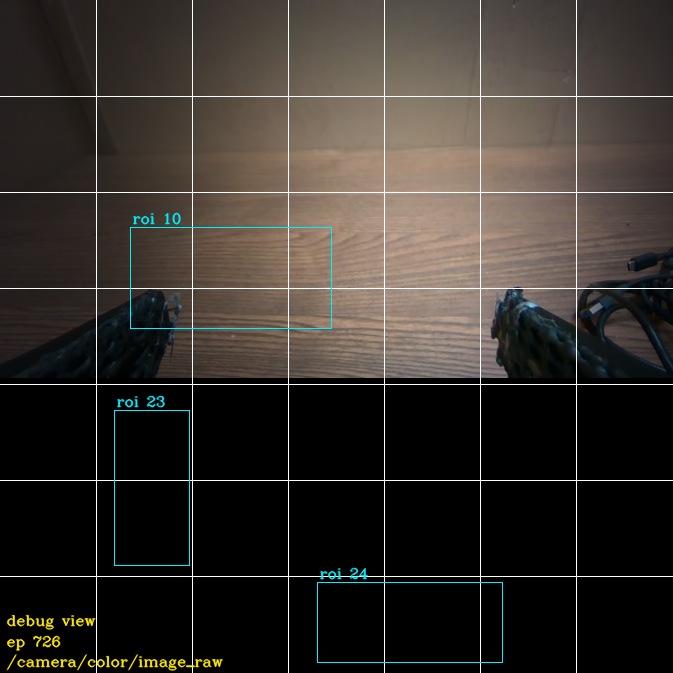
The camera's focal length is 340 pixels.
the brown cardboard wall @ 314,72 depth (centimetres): 56.3
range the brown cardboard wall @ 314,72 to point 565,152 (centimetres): 43.0
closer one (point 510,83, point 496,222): point 496,222
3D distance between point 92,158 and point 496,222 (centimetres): 71.9
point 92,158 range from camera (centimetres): 65.6
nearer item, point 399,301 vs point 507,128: point 399,301
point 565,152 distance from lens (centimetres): 55.2
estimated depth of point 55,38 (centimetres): 57.5
